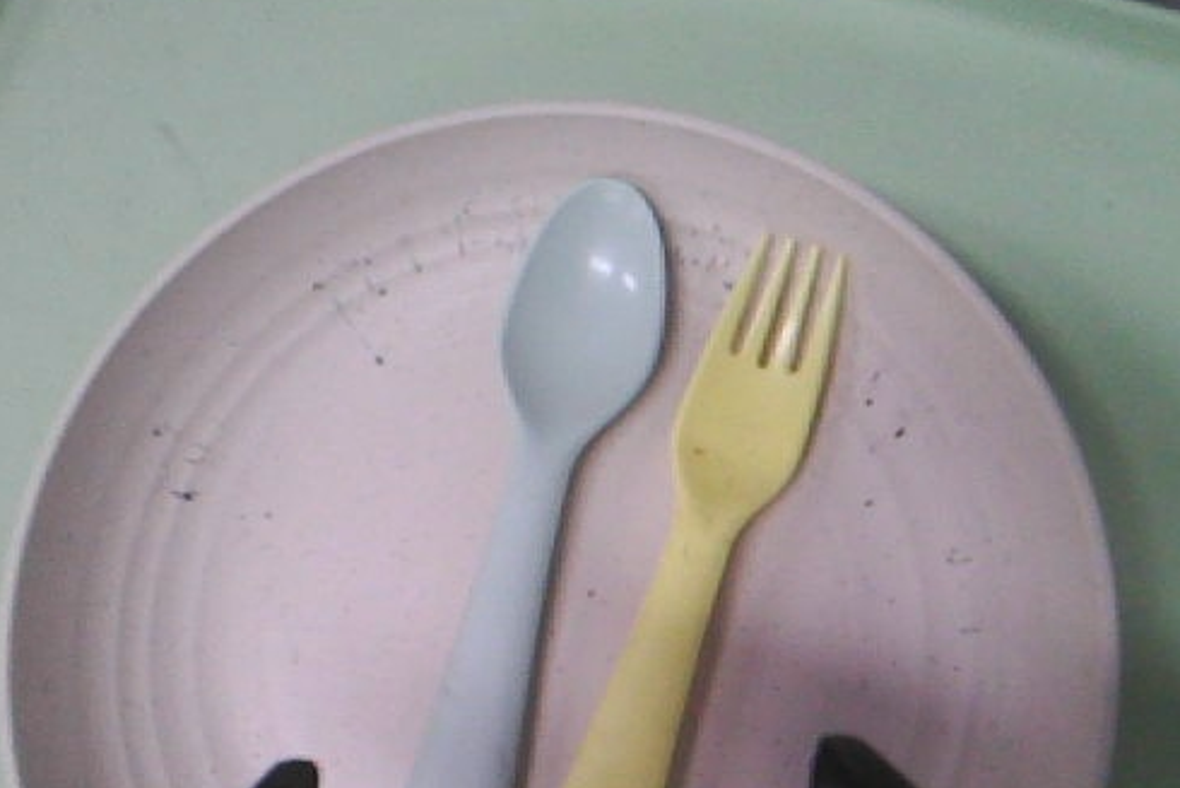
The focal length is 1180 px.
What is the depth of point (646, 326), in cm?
23.4
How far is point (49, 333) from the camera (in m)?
0.260
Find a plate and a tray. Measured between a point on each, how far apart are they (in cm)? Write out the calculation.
Plate: at (261, 504), depth ~ 24.4 cm
Tray: at (1128, 167), depth ~ 24.1 cm
Gap across the image ~ 18.8 cm
Depth gap = 24.4 - 24.1 = 0.3 cm
Total distance = sqrt(gap across the image**2 + depth gap**2) = sqrt(18.8**2 + 0.3**2) = 18.8 cm
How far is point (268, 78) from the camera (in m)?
0.266
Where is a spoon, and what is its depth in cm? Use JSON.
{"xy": [581, 338], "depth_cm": 23.4}
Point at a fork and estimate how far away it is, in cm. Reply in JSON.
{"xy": [747, 415], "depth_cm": 23.2}
